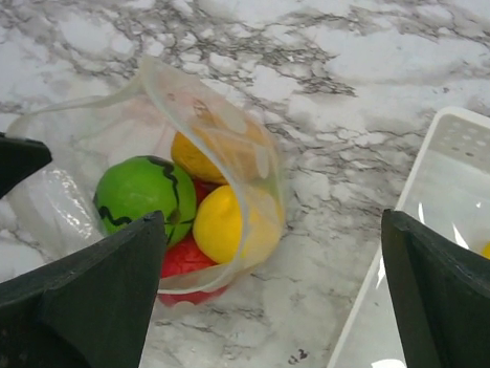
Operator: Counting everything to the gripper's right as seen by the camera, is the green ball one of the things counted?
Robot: no
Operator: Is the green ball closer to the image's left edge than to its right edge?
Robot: yes
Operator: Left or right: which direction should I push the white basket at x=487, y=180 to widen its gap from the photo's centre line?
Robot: right
